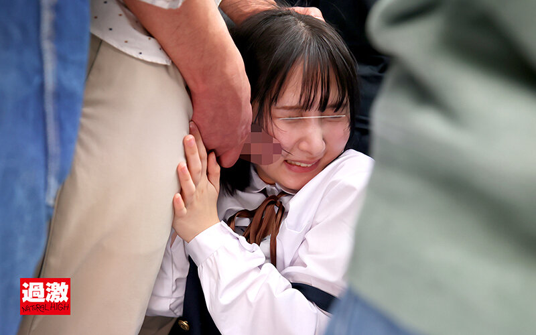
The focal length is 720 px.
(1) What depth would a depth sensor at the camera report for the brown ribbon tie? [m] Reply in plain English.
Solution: From the look of it, the brown ribbon tie is 1.167 meters from the camera.
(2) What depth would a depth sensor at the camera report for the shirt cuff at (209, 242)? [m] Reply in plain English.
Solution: From the look of it, the shirt cuff at (209, 242) is 1.070 meters from the camera.
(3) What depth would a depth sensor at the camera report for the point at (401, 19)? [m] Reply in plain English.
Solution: From the look of it, the point at (401, 19) is 0.576 meters from the camera.
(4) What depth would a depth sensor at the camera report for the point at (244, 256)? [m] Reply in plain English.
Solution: From the look of it, the point at (244, 256) is 1.080 meters from the camera.
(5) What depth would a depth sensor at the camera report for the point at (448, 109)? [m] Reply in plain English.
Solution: From the look of it, the point at (448, 109) is 0.562 meters from the camera.
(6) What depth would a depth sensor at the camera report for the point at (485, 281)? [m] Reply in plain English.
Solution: From the look of it, the point at (485, 281) is 0.552 meters from the camera.
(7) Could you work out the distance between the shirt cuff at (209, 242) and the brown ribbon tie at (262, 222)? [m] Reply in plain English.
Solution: The distance of the shirt cuff at (209, 242) from the brown ribbon tie at (262, 222) is about 0.127 meters.
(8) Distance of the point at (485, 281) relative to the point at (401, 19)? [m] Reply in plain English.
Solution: In the real scene, the point at (401, 19) and the point at (485, 281) are separated by 0.215 meters, point to point.
